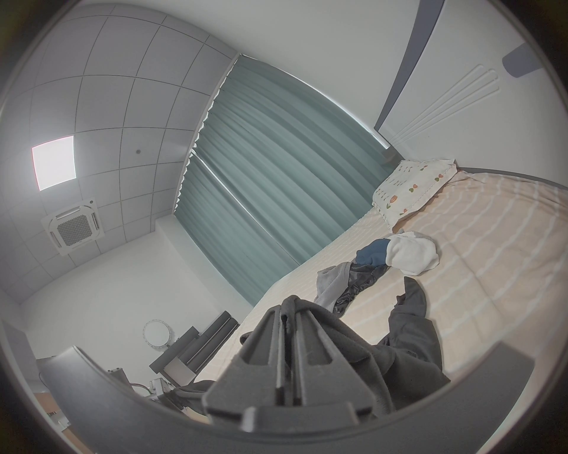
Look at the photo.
[request] Which sits in front relative to the camera, the point at (181, 242) or the point at (308, 268)? Answer in a sentence.
[reply] The point at (308, 268) sits closer.
[request] How far back from the lens is the point at (365, 191), in m? Round it. Tell me briefly.
[reply] 1.5 metres or so.
[request] How far is the point at (214, 287) from me, looking through this camera, in m? Round it. Answer in a sentence.
[reply] It's roughly 2.7 metres from the lens.
[request] How far from the camera would you say the point at (183, 279) is, in m? Round it. Tell me briefly.
[reply] About 2.7 metres from the camera.
[request] I'd like the distance from the camera to the point at (250, 264). Measure in m. Round it. Tell me briefly.
[reply] Around 2.5 metres.
[request] From this vantage point, how far off is the point at (303, 89), in m? Round it. Tell me briefly.
[reply] Depth: 1.3 metres.
[request] Between the point at (365, 191) and the point at (303, 89), what's the distance, in m? Round it. Tell me briefly.
[reply] About 1.3 metres apart.
